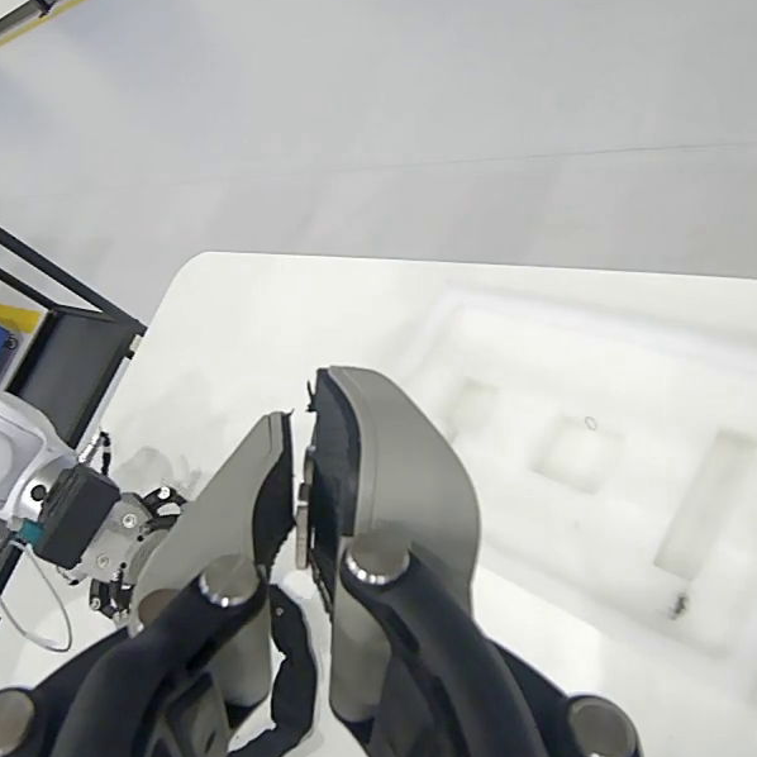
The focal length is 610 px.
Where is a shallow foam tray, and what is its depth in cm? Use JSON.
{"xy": [653, 476], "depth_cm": 39.3}
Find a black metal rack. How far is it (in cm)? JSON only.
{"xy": [68, 365], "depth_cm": 127.1}
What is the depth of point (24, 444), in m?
0.52
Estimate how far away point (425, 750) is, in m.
0.07
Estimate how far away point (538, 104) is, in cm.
137.0
